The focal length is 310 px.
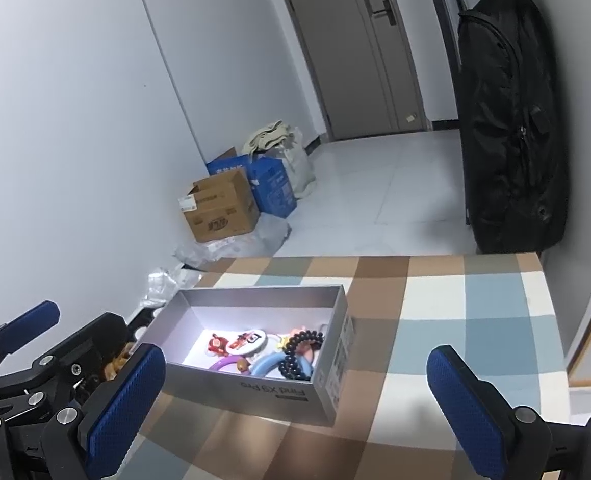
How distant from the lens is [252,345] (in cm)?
29.0

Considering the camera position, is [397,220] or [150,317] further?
[397,220]

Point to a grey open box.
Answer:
[237, 390]

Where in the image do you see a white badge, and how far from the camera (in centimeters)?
(249,340), 29.2 centimeters

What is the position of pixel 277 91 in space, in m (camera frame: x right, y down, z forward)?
(-0.130, -1.048, 2.043)

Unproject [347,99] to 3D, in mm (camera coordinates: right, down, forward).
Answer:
(416, -1146, 2364)

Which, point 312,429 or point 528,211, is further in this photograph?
point 528,211

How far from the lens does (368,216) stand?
4.400ft

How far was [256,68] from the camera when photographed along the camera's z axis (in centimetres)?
182.7

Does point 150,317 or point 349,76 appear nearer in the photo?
point 150,317

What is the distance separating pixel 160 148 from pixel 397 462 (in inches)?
52.28

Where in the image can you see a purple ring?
(223, 362)

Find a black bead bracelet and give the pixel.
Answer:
(292, 362)

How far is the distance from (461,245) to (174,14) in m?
1.66

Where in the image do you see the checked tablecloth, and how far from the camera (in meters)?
(442, 324), 0.252 meters

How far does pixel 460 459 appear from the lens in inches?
5.73

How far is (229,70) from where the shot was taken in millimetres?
1589

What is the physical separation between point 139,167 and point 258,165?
0.55 metres

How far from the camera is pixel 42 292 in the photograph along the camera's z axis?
0.76m

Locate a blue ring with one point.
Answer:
[266, 362]

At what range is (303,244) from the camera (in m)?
1.30

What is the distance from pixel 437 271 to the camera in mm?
314

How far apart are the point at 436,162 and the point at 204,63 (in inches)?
54.55
